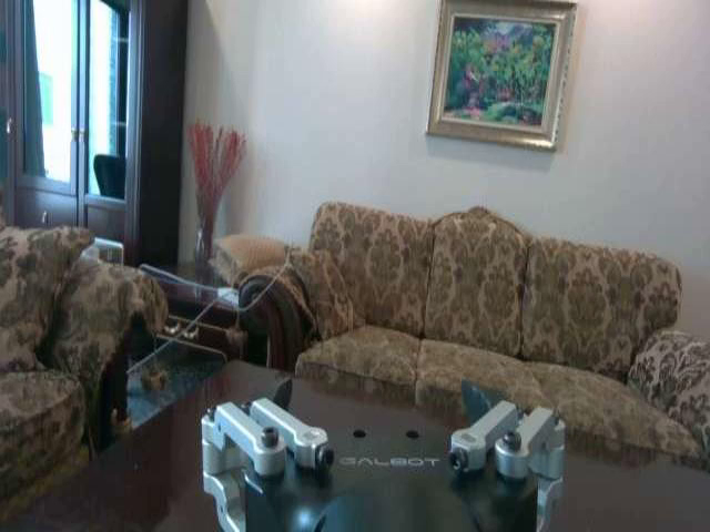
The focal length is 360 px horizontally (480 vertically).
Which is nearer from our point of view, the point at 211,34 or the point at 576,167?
the point at 576,167

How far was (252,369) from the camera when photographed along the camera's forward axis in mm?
1199

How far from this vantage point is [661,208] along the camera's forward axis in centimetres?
209.3

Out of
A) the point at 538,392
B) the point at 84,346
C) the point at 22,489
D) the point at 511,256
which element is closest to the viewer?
the point at 22,489

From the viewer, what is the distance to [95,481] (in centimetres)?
61.1

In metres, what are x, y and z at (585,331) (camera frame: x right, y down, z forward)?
(1.172, 0.253, 1.860)

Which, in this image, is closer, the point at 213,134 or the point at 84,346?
the point at 84,346

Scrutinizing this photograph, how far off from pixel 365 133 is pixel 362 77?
0.281 meters

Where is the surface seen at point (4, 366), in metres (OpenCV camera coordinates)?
(-1.022, 0.215, 1.029)

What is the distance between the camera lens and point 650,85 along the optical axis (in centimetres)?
206.1

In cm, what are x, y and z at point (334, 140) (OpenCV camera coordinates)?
(-17.3, -65.1, 245.6)

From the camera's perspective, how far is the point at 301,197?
99.18 inches

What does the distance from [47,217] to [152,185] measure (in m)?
0.806

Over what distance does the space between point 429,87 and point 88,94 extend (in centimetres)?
227.3

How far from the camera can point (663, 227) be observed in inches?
82.52

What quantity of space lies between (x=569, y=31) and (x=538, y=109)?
35.9 centimetres

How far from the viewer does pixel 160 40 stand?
2.390 metres

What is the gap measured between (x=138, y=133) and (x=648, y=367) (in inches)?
119.48

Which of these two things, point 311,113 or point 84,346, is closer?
point 84,346

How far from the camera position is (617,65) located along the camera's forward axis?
209.1 centimetres

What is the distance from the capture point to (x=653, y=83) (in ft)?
6.746

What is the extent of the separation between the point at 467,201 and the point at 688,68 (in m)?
1.302

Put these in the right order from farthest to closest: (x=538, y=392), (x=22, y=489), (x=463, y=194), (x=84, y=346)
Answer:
(x=463, y=194), (x=538, y=392), (x=84, y=346), (x=22, y=489)
